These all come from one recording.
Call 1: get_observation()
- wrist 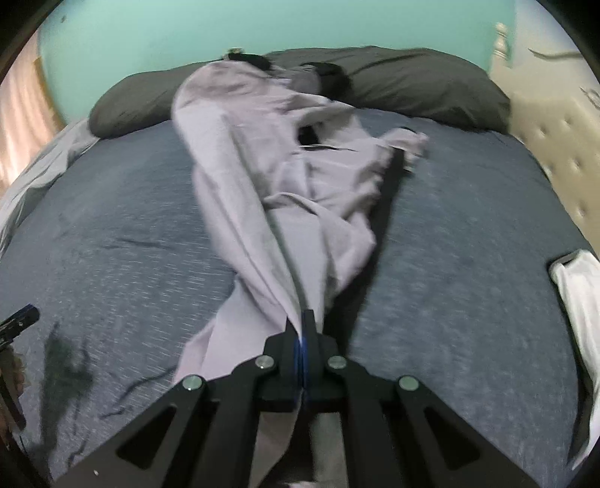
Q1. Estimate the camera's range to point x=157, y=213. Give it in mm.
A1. 360 mm

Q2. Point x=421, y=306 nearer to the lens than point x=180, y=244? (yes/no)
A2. Yes

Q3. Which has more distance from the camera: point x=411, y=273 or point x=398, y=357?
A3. Point x=411, y=273

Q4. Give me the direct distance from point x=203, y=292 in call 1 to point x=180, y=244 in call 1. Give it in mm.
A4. 98 mm

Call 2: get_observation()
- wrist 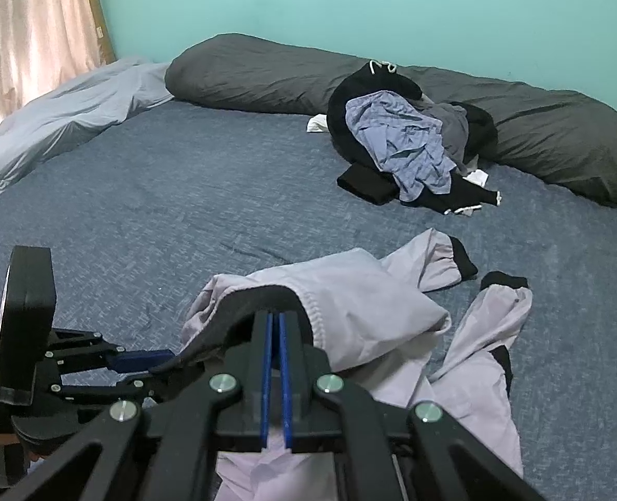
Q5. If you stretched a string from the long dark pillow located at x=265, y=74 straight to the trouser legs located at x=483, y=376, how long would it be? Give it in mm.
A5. 1002 mm

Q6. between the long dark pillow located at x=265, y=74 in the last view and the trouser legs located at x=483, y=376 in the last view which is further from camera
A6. The long dark pillow

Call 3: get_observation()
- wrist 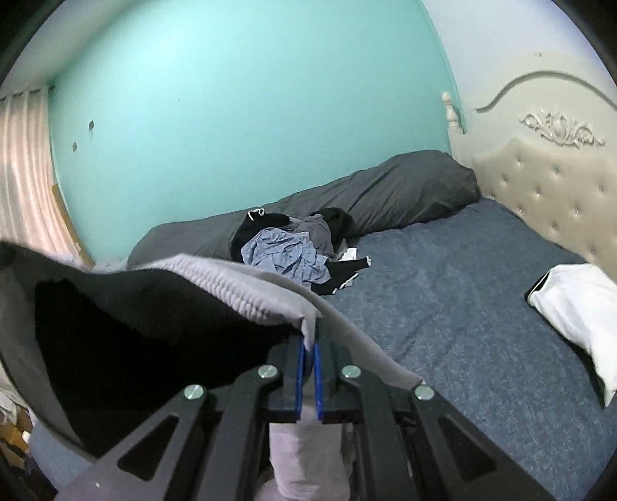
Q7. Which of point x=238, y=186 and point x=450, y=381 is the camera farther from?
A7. Point x=238, y=186

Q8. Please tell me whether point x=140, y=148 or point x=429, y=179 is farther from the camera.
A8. Point x=140, y=148

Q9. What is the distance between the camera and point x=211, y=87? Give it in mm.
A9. 896 mm

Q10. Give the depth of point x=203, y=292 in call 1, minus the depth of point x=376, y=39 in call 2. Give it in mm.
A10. -686 mm

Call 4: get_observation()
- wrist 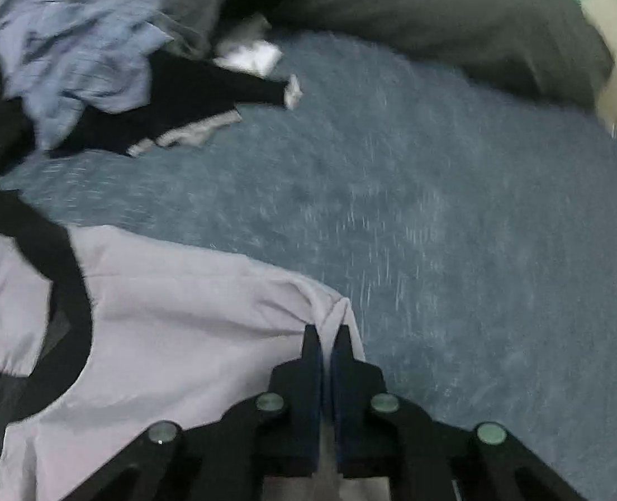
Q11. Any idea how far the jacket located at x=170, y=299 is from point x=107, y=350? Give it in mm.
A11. 44 mm

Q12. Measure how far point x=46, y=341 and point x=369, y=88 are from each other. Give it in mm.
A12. 374 mm

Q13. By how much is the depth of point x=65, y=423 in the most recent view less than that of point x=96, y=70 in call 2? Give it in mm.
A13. 1064 mm

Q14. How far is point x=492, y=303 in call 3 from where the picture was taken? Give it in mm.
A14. 440 mm

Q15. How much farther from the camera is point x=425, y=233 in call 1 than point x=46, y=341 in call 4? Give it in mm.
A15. 168 mm

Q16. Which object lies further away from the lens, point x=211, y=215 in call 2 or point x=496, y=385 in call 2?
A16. Point x=211, y=215 in call 2

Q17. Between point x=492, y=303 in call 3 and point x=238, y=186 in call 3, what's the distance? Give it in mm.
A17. 1191 mm

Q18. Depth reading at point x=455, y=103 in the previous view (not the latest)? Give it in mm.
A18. 848 mm

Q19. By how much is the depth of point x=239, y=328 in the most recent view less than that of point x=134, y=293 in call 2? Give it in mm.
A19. 300 mm

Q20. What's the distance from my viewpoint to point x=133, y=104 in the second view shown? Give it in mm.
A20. 1026 mm

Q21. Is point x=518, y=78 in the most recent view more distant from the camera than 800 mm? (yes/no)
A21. No

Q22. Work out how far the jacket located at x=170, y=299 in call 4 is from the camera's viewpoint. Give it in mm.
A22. 149 mm

